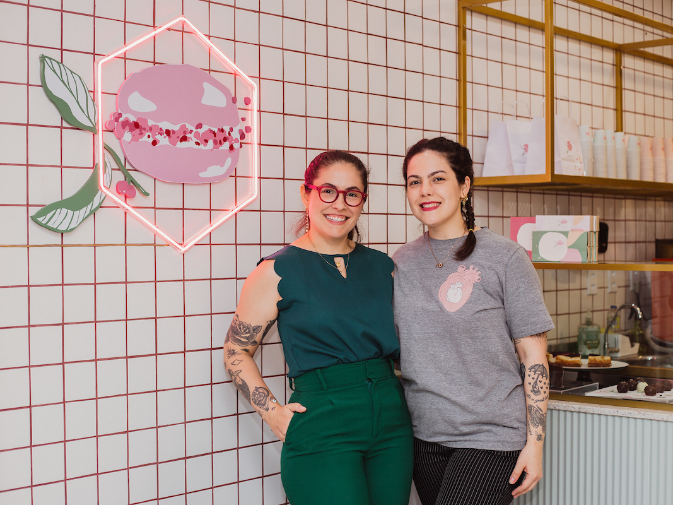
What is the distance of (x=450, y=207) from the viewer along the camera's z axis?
6.14 feet

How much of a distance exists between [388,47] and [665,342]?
1.75 metres

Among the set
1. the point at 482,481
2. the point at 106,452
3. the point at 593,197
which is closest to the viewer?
the point at 482,481

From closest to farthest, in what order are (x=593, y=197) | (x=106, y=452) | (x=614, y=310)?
1. (x=106, y=452)
2. (x=614, y=310)
3. (x=593, y=197)

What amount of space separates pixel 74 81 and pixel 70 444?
115cm

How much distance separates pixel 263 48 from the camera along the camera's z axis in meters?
2.35

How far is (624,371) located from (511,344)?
99 cm

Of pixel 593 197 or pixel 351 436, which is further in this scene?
pixel 593 197

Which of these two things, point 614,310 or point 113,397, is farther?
point 614,310

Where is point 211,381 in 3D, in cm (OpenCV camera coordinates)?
(-45, 47, 223)

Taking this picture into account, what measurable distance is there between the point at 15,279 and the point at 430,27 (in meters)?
2.05

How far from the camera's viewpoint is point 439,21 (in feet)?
9.43

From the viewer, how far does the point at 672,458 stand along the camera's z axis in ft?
6.99

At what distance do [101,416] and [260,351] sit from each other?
0.61m

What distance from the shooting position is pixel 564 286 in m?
2.76

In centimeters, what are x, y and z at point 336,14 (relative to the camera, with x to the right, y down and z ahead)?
(0, -99, 254)

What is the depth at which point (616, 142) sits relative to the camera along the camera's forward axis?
315 centimetres

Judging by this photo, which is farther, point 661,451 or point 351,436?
point 661,451

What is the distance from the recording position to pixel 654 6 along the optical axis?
12.9 feet

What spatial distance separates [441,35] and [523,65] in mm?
598

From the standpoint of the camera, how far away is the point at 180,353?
85.4 inches

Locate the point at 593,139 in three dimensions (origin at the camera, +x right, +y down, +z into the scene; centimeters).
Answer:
(130, -57, 307)

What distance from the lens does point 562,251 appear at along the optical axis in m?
2.69
